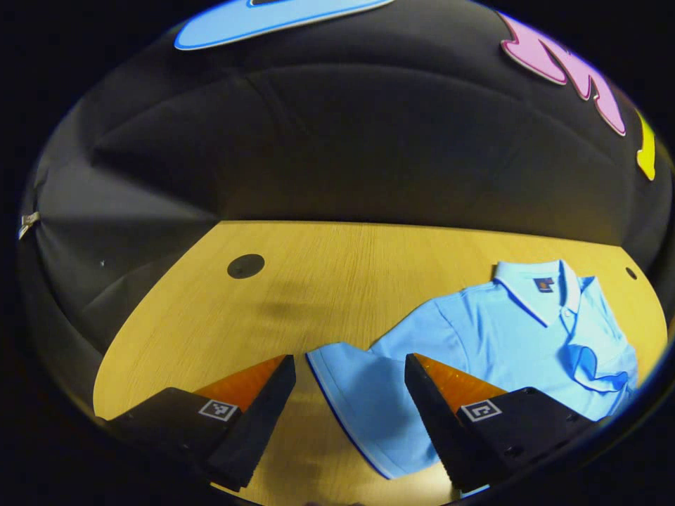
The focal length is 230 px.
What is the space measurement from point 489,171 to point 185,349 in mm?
413

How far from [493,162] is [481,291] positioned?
7.27 inches

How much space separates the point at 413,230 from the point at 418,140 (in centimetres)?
14.9

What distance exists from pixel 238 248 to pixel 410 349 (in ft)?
0.84

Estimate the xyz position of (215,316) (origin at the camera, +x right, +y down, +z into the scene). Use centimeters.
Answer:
(-12.3, 7.0, 19.6)

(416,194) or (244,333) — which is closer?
(244,333)

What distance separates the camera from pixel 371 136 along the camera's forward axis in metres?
0.22

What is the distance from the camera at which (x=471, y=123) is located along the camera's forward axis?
0.18 metres

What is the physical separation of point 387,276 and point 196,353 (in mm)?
213

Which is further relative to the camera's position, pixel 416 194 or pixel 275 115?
pixel 416 194

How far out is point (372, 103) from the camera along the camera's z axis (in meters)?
0.18

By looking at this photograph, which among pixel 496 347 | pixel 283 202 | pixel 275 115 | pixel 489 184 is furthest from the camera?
pixel 283 202

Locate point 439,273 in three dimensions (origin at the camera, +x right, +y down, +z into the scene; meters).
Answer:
(0.113, 0.025, 0.235)

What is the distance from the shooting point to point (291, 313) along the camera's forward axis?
0.656 ft

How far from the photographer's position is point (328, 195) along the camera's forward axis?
30.2cm

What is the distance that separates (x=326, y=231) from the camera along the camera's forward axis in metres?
0.32

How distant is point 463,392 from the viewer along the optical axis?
3.08 inches

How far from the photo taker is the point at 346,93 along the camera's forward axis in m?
0.17

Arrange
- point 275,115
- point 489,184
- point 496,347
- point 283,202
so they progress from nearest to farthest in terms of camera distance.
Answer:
point 496,347 → point 275,115 → point 489,184 → point 283,202

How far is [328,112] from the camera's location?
0.20 m

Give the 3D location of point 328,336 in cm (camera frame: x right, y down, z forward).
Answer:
(-0.8, 7.9, 17.7)

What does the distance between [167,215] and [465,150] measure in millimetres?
463

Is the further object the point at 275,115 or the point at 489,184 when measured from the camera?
the point at 489,184
